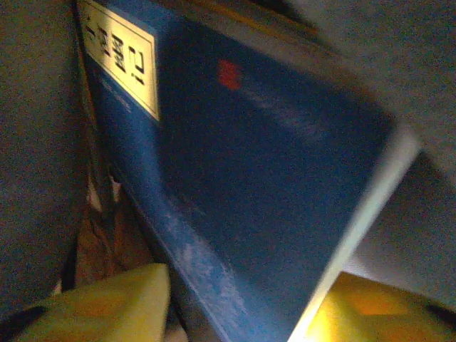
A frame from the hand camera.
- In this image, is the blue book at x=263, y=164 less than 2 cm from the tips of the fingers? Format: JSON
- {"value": false}
